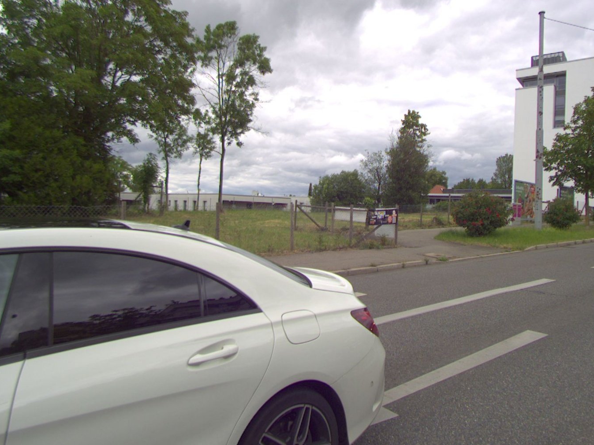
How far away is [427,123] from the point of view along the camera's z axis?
64099mm

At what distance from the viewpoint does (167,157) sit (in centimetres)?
3866

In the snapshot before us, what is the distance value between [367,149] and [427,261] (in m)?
49.6

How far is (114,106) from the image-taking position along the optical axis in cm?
2471

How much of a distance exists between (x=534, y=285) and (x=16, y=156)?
21.6 metres

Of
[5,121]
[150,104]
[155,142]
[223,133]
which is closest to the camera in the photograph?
[5,121]

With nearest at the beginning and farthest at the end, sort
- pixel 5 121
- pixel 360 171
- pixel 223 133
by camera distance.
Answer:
1. pixel 5 121
2. pixel 223 133
3. pixel 360 171

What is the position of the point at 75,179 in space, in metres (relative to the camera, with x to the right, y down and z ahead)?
(-10.99, -2.04, 22.02)

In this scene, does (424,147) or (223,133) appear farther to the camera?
(424,147)

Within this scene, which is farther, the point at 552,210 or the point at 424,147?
the point at 424,147

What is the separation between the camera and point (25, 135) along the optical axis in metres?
20.7

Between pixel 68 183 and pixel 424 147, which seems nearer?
pixel 68 183

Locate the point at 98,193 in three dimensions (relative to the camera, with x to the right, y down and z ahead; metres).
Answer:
(-10.54, -1.50, 23.54)

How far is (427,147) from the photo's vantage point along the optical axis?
6424 centimetres

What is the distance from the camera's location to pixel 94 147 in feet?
81.3

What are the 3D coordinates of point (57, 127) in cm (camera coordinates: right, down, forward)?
(-1222, -471, 2254)

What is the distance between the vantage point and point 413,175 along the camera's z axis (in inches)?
2317

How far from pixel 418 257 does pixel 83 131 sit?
21.7 meters

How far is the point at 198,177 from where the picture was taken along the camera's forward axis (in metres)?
40.7

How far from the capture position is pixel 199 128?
4121 cm

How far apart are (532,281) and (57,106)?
76.1ft

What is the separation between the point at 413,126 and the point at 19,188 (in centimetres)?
5513

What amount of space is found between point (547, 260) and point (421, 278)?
5.35m
